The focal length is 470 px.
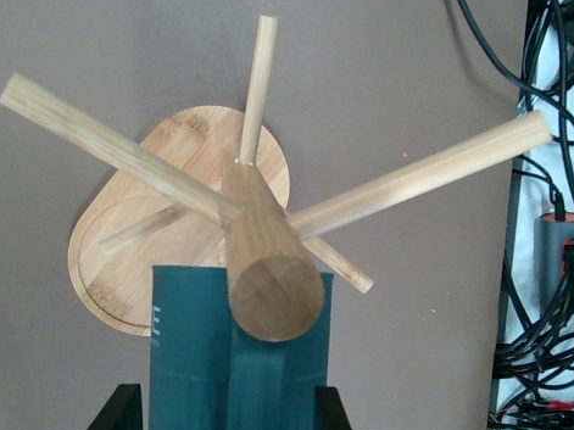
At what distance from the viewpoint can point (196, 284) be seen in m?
0.175

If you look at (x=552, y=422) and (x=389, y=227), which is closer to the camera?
(x=389, y=227)

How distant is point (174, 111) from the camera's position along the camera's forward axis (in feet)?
1.239

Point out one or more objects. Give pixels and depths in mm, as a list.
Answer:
- cup [234, 413]: 145 mm

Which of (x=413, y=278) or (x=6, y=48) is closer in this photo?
(x=6, y=48)

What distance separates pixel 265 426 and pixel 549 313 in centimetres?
38.4

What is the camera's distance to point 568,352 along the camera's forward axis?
468mm

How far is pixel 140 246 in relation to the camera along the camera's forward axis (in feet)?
1.280

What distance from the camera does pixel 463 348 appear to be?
1.563 feet

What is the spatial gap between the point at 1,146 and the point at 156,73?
13.6 centimetres

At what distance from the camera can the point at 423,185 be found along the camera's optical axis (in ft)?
0.472

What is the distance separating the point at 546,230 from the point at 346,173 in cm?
20.0

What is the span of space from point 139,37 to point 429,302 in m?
0.345

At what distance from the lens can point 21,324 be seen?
0.401 m

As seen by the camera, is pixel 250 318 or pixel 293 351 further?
pixel 293 351

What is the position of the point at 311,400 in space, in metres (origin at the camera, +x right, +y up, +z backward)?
(0.009, -0.068, -0.170)

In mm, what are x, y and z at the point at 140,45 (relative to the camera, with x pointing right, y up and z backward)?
(-112, 129, -362)

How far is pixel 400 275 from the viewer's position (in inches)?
17.51
